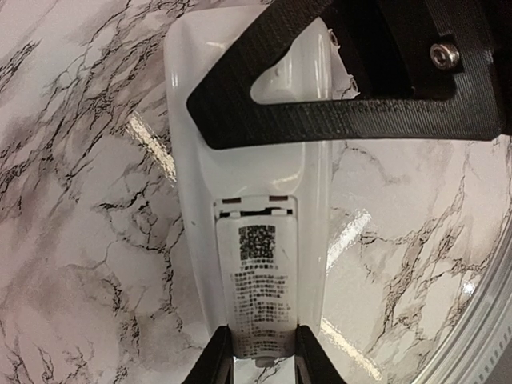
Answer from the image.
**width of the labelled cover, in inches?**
Around 0.9 inches across.

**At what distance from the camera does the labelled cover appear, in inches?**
I'd estimate 3.2 inches.

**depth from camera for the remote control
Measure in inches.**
It's 2.9 inches away.

